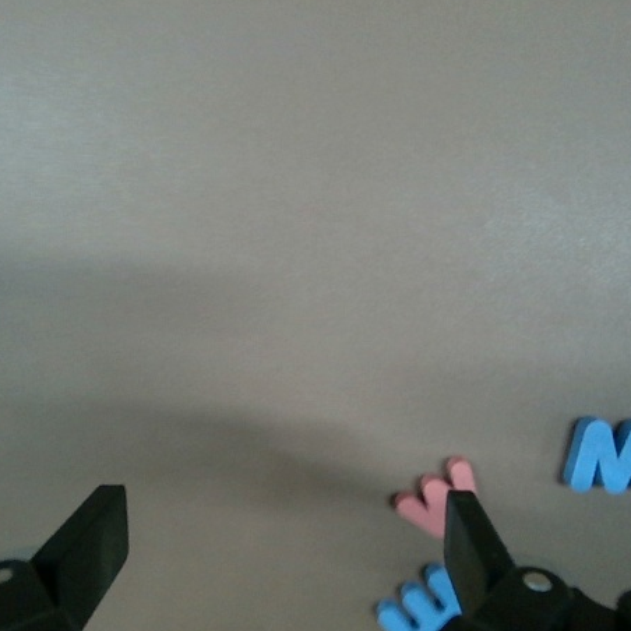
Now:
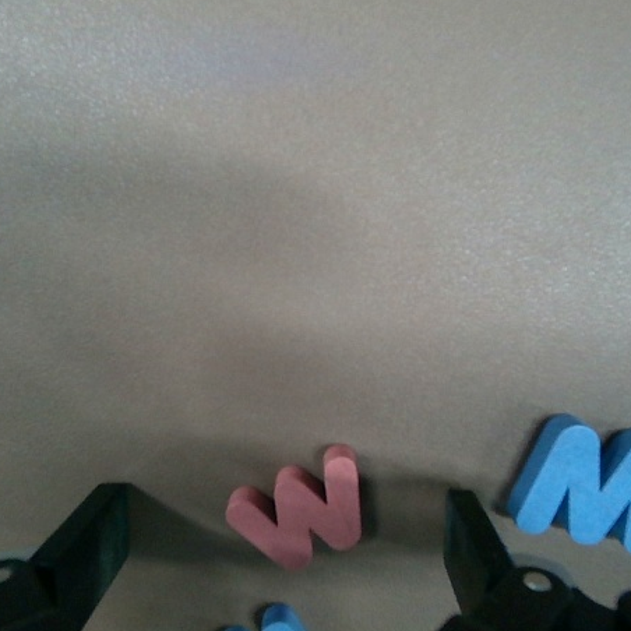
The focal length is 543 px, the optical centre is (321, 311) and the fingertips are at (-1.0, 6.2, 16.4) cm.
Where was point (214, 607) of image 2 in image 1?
[393, 571]
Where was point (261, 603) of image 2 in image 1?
[423, 564]
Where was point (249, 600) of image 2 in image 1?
[415, 564]
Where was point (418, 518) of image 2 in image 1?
[512, 493]
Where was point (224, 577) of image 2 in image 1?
[397, 550]
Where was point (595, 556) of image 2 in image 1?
[623, 500]
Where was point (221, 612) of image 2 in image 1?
[398, 573]
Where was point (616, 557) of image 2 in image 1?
out of view
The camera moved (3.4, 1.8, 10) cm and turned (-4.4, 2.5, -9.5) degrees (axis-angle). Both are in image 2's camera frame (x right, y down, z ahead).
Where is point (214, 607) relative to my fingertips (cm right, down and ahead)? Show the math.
Same point in image 1: (393, 571)
Lens distortion: small
Without the rotation = (393, 571) rotated by (4.4, -2.5, 9.5) degrees = (328, 527)
Disparity in x = 328 − 214 = 114 px
Pixels from centre = 328 − 321 = 7 px
Depth = (focal length × move right − pixels from centre × move ahead) / disparity = (543 × 3.4 − 7 × 10) / 114 = (1846.2 − 70) / 114 = 1776.2 / 114 = 15.6 cm
Right of the camera = (x − centre x) × depth / focal length = (214 − 321) × 15.6 / 543 = -3.1 cm
Down from the camera = (y − centre y) × depth / focal length = (607 − 311) × 15.6 / 543 = 8.5 cm
Offset = (right, down, depth) − fingertips = (-3.1, 8.5, 15.6) − (-1.0, 6.2, 16.4) = (-2.1, 2.3, -0.8) cm
Between the fingers? no
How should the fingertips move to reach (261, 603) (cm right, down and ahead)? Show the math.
Same point in image 1: (423, 564)
Lens distortion: small
Without the rotation = (423, 564) rotated by (4.4, -2.5, 9.5) degrees = (358, 525)
Disparity in x = 358 − 261 = 97 px
Pixels from centre = 358 − 321 = 37 px
Depth = (focal length × move right − pixels from centre × move ahead) / disparity = (543 × 3.4 − 37 × 10) / 97 = (1846.2 − 370) / 97 = 1476.2 / 97 = 15.2 cm
Right of the camera = (x − centre x) × depth / focal length = (261 − 321) × 15.2 / 543 = -1.7 cm
Down from the camera = (y − centre y) × depth / focal length = (603 − 311) × 15.2 / 543 = 8.2 cm
Offset = (right, down, depth) − fingertips = (-1.7, 8.2, 15.2) − (-1.0, 6.2, 16.4) = (-0.7, 2.0, -1.2) cm
Between the fingers? no
